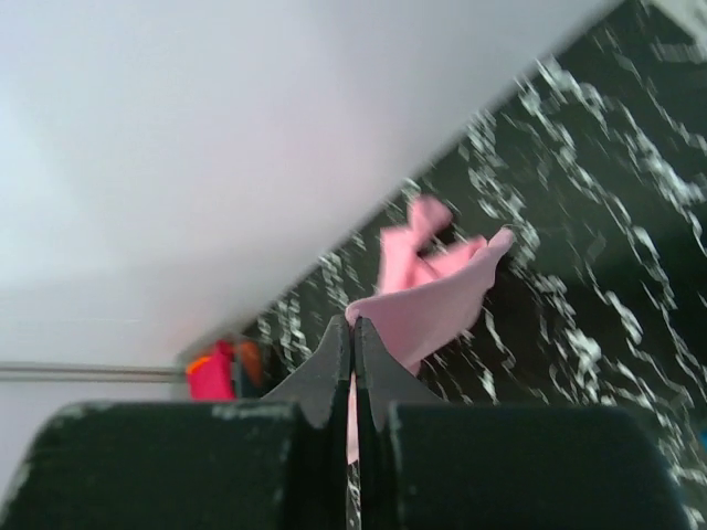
Judging from the image, how far is the spot at <341, 395> from the spot at <620, 352>?
[A] 18.2 inches
[B] 9.5 inches
=> A
Can you estimate how far the spot at <255, 311> is from the spot at <473, 48>?
[A] 41.4 inches
[B] 16.4 inches
[C] 26.1 inches
=> C
From this vantage point, how far off is the spot at <473, 48>?
[A] 29.6 inches
[B] 21.0 inches
=> B
In this image, which is closer: the spot at <255, 311> or the spot at <620, 352>?
[A] the spot at <255, 311>
[B] the spot at <620, 352>
=> B
What distance separates the spot at <688, 432> from the camera?
[A] 8.0 inches
[B] 15.5 inches
=> B
how far apart the spot at <688, 432> and the spot at <96, 76>
[A] 26.5 inches
[B] 40.8 inches
=> A
Estimate how far from the lens the spot at <341, 395> is.
[A] 31.2 inches
[B] 14.7 inches
[C] 3.2 inches
[D] 6.9 inches
=> C
